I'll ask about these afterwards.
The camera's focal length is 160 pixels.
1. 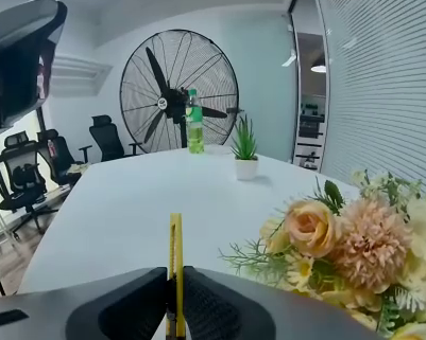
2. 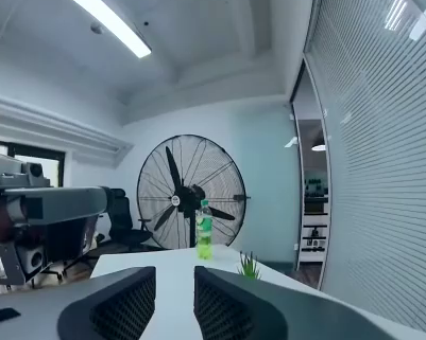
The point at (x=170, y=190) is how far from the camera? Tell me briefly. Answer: Its depth is about 1.007 m.
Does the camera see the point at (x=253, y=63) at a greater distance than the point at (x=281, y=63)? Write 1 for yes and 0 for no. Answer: 1
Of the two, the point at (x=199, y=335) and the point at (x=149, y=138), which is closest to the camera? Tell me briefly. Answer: That would be the point at (x=199, y=335).
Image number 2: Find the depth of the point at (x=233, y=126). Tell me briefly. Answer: The point at (x=233, y=126) sits about 2.408 m away.
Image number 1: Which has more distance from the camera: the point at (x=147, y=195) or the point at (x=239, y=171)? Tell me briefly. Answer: The point at (x=239, y=171) is further.
